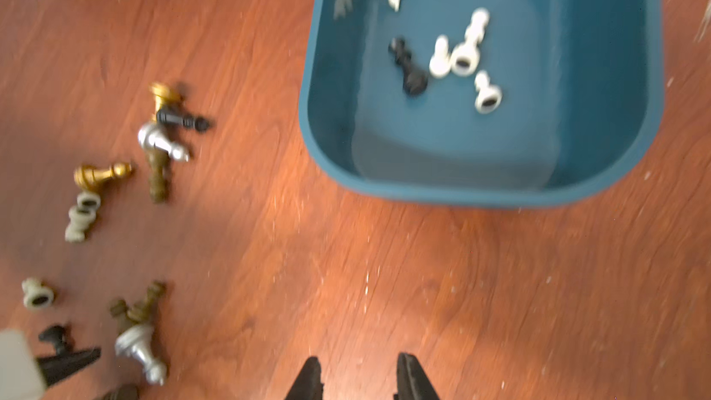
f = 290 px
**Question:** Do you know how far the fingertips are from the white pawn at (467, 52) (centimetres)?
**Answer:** Approximately 19.4 centimetres.

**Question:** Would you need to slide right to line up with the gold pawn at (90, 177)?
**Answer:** no

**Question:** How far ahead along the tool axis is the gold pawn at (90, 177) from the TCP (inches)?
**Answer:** I'd say 6.6 inches.

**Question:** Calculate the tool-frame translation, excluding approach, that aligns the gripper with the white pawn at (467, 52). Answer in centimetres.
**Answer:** Move the gripper 6.7 centimetres to the right and 9.1 centimetres up.

